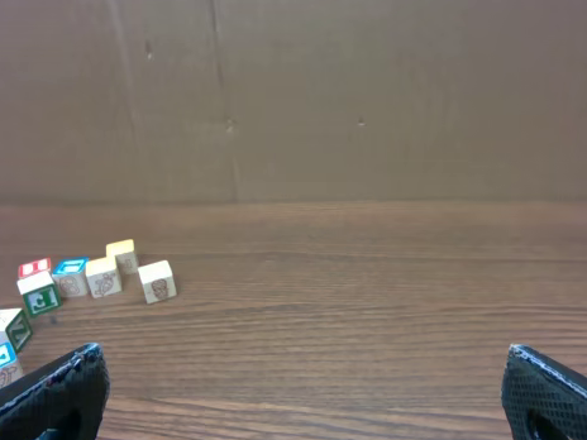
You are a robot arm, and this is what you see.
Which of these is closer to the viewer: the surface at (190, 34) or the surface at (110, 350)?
the surface at (110, 350)
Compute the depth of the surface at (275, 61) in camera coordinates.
21.7 inches
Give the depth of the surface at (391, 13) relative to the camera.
20.0 inches
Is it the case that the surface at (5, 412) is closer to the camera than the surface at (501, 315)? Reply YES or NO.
YES
